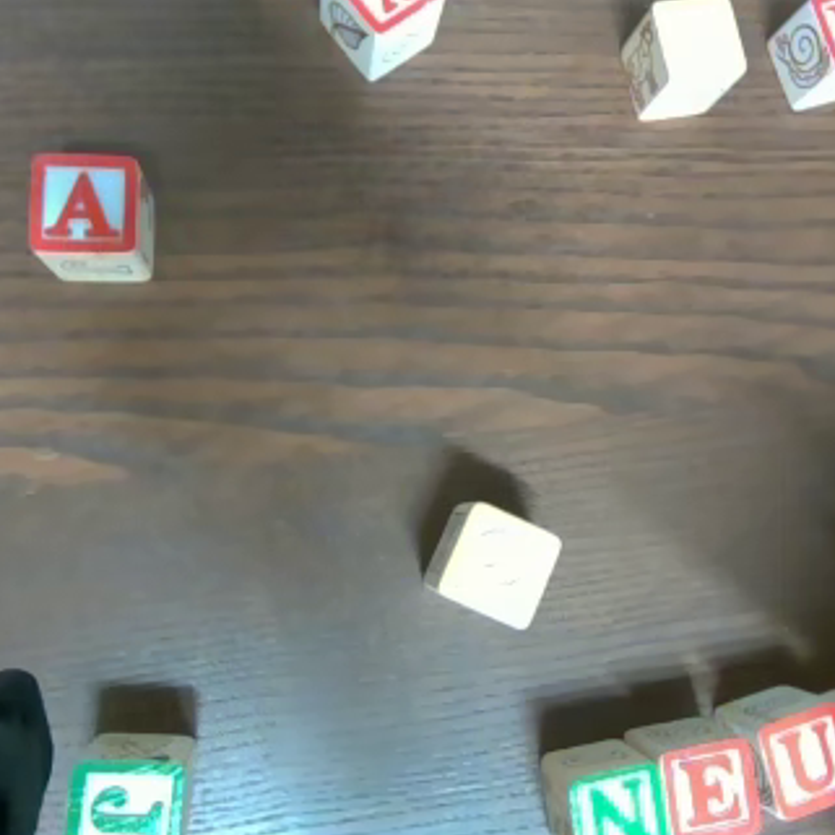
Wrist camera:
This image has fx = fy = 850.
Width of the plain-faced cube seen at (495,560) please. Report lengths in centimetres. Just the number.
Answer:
3.6
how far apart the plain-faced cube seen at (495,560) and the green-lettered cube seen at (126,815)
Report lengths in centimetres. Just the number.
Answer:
12.5
